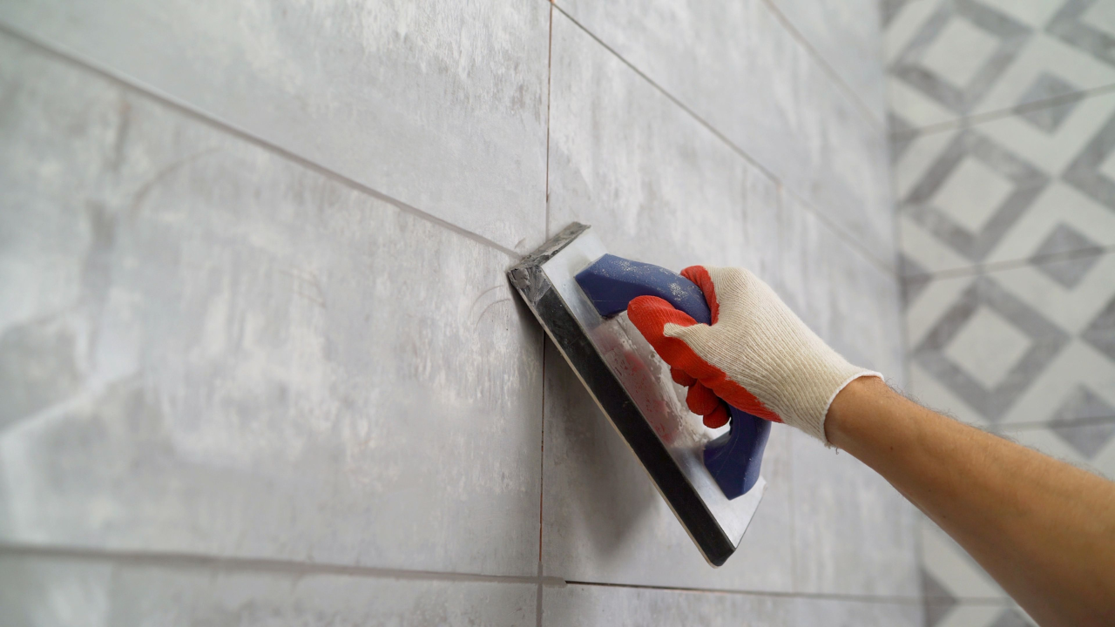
**Question:** Please tell me the depth of the grey wall tile located at <677, 229> as seen from the camera.
(A) 45.8 inches
(B) 30.9 inches
(C) 67.8 inches
(D) 100.6 inches
**Answer:** (B)

**Question:** I'd like the distance from the camera to the white knit glove located at <746, 353>.
(A) 22.3 inches
(B) 48.0 inches
**Answer:** (A)

**Question:** From where the camera stands, is pixel <1099, 515> or the rubber grout float closer?
(A) pixel <1099, 515>
(B) the rubber grout float
**Answer:** (A)

**Question:** Estimate the camera's range to the blue plastic handle.
(A) 11.6 inches
(B) 23.9 inches
(C) 2.7 inches
(D) 5.6 inches
**Answer:** (B)

**Question:** Guess how far pixel <786, 387> is from the lens.
(A) 12.2 inches
(B) 22.1 inches
(C) 73.5 inches
(D) 40.3 inches
**Answer:** (B)

**Question:** Distance from camera: which is greater, pixel <503, 212> or pixel <307, 386>?
(A) pixel <503, 212>
(B) pixel <307, 386>
**Answer:** (A)

